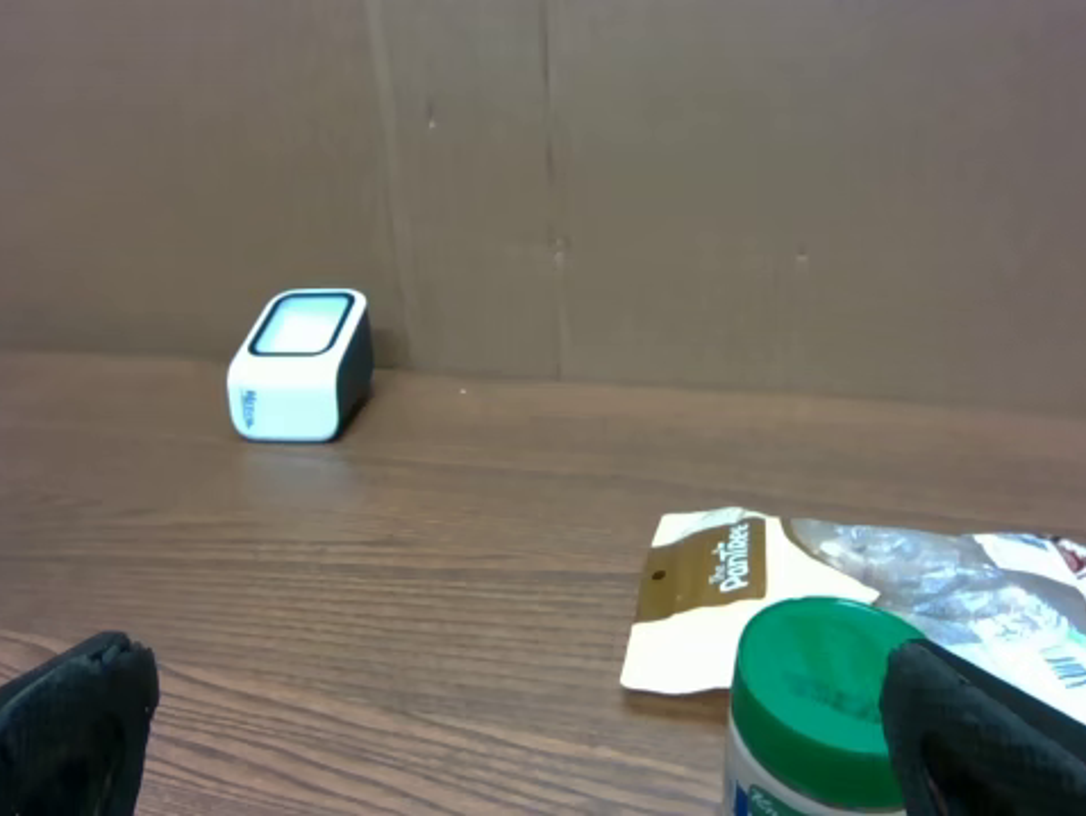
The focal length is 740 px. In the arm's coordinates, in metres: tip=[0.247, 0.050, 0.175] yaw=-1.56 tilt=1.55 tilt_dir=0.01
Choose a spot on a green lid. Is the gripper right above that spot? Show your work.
Green lid: at (819, 642)
Spot straight below the gripper: below the picture
Error right in the picture ≈ 0.087 m
Error up in the picture ≈ 0.110 m
Picture right, in the arm's axes = (cos(yaw), sin(yaw)) = (cos(-1.56), sin(-1.56)) = (0.011, -1.000)
Picture up, in the arm's axes = (-sin(yaw), cos(yaw)) = (1.000, 0.011)
Move = error right × picture right + error up × picture up = 0.087 × (0.011, -1.000) + 0.110 × (1.000, 0.011) = (0.111, -0.086) m
Goal = tip + move = (0.247, 0.050) + (0.111, -0.086) = (0.358, -0.036) m
Distance to move = √(0.111² + (-0.086)²) = 0.140 m
Lined up (within 0.02 m)? 0.140 ≥ 0.02, so no
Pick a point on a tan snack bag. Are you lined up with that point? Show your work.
Tan snack bag: at (728, 567)
Spot straight below the gripper: below the picture
Error right in the picture ≈ 0.085 m
Error up in the picture ≈ 0.213 m
Picture right, in the arm's axes = (cos(yaw), sin(yaw)) = (cos(-1.56), sin(-1.56)) = (0.011, -1.000)
Picture up, in the arm's axes = (-sin(yaw), cos(yaw)) = (1.000, 0.011)
Move = error right × picture right + error up × picture up = 0.085 × (0.011, -1.000) + 0.213 × (1.000, 0.011) = (0.214, -0.083) m
Goal = tip + move = (0.247, 0.050) + (0.214, -0.083) = (0.461, -0.033) m
Distance to move = √(0.214² + (-0.083)²) = 0.230 m
Lined up (within 0.02 m)? 0.230 ≥ 0.02, so no
